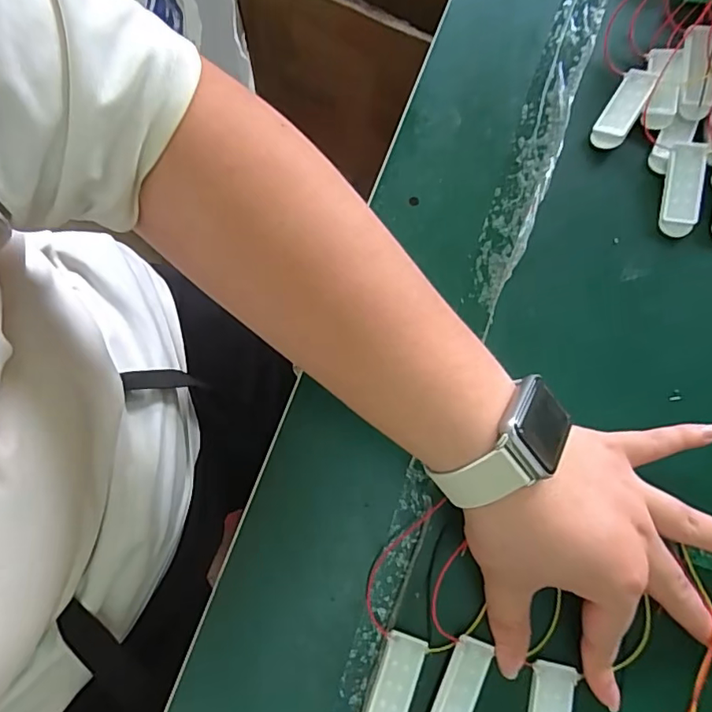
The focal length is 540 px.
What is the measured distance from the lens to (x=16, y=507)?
25.3cm

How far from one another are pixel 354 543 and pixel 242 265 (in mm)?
170

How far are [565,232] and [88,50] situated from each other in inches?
11.12

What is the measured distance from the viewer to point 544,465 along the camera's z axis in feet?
0.76

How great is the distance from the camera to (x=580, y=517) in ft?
0.81

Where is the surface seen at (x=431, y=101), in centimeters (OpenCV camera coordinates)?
(4.9, -16.8, 35.9)

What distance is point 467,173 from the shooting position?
0.35 metres

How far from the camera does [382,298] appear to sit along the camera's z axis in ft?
0.76

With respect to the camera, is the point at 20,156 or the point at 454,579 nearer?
the point at 20,156

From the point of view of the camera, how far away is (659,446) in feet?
0.99

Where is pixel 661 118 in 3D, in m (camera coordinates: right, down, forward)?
(0.197, -0.154, 0.363)

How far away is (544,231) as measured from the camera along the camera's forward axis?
1.150 feet

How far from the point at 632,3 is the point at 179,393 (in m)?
0.42

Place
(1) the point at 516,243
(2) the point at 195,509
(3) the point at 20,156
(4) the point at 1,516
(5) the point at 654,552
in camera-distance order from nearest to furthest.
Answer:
(3) the point at 20,156 < (4) the point at 1,516 < (5) the point at 654,552 < (1) the point at 516,243 < (2) the point at 195,509

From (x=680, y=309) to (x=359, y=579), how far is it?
0.26 metres

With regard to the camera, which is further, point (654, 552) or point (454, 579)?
point (454, 579)

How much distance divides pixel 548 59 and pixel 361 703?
42.0 centimetres

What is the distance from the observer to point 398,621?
0.30 metres

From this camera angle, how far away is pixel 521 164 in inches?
14.21

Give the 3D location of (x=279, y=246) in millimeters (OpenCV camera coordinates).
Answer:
(-33, -47, 228)

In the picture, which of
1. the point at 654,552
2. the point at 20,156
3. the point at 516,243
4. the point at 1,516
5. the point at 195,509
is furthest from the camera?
the point at 195,509

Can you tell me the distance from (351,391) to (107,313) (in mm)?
228

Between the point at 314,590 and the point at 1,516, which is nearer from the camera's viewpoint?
the point at 1,516
